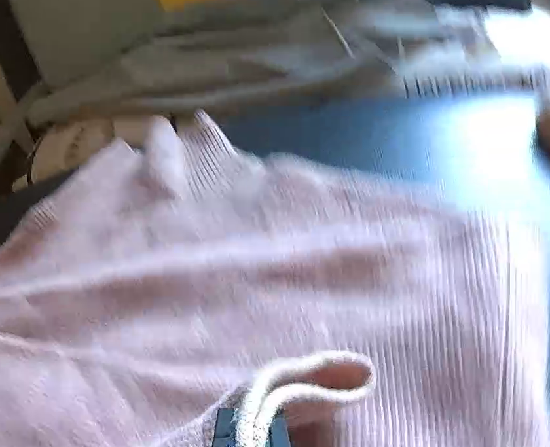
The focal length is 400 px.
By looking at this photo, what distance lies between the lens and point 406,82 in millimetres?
521

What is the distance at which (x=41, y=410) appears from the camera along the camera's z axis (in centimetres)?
18.0

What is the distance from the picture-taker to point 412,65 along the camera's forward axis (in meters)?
0.520

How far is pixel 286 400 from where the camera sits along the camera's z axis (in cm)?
12.0

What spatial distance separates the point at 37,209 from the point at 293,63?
403mm

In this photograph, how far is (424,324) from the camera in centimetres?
16.5

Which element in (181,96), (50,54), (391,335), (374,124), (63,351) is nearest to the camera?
(391,335)

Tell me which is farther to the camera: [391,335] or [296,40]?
[296,40]

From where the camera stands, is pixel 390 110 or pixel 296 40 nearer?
pixel 390 110

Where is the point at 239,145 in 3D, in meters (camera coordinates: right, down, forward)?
(-0.029, -0.066, 0.335)

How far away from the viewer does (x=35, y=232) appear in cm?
29.5

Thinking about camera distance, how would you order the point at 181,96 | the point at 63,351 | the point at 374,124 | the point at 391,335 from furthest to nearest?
the point at 181,96, the point at 374,124, the point at 63,351, the point at 391,335

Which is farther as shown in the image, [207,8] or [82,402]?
[207,8]

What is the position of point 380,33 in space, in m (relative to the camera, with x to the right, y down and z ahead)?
(0.156, -0.286, 0.541)

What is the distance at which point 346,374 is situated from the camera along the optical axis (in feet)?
0.476

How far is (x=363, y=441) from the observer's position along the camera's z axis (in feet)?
0.462

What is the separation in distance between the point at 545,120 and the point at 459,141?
0.231 feet

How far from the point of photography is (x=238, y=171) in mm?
284

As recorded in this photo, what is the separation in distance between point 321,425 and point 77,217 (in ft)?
0.819

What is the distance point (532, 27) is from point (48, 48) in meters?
0.945

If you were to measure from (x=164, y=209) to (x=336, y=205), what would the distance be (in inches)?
4.72

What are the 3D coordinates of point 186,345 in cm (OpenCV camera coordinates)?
(-4.5, 6.1, 19.4)

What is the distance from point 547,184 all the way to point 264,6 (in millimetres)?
550
